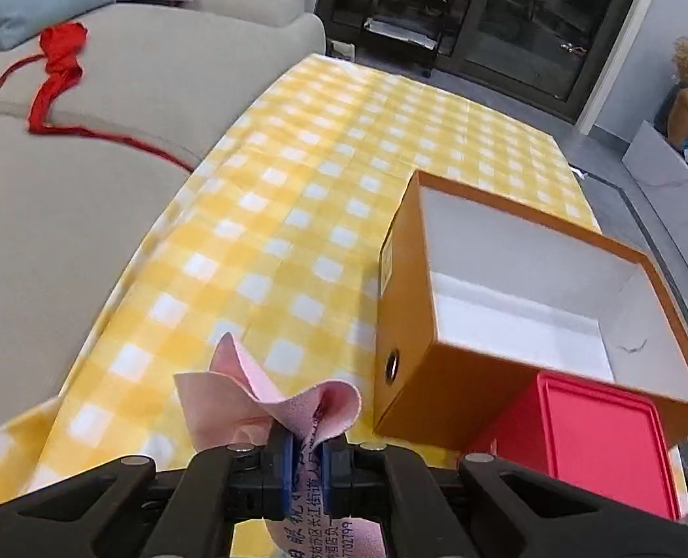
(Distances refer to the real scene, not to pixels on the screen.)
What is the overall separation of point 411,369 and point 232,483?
0.227 meters

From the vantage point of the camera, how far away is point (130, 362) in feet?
1.126

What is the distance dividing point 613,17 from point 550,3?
379mm

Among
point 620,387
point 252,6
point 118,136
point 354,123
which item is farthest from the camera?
point 252,6

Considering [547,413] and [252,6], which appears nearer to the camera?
[547,413]

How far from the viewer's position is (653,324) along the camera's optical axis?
0.438 meters

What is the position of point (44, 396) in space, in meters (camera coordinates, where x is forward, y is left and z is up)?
(0.304, 0.221, -0.085)

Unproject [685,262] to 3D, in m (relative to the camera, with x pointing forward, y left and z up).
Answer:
(1.739, -1.486, 0.094)

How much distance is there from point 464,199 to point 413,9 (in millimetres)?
2380

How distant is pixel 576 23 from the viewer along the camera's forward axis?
7.550 feet

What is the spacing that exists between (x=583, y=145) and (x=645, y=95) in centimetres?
56.8

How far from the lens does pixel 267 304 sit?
423mm

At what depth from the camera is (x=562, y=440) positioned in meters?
0.257

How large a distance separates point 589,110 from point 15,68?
280.1 cm

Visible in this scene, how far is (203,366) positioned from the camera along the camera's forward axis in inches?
14.14

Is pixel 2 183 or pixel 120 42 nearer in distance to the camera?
pixel 2 183

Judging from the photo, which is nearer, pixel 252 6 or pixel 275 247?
pixel 275 247

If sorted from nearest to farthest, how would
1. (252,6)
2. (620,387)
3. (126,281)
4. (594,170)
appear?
(620,387), (126,281), (252,6), (594,170)

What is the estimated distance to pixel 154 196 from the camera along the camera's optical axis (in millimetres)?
520

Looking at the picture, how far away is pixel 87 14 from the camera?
35.27 inches

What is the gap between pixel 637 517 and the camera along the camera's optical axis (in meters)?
0.063

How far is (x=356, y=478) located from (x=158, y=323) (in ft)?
1.046

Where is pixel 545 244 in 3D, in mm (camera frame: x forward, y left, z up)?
(476, -210, 37)
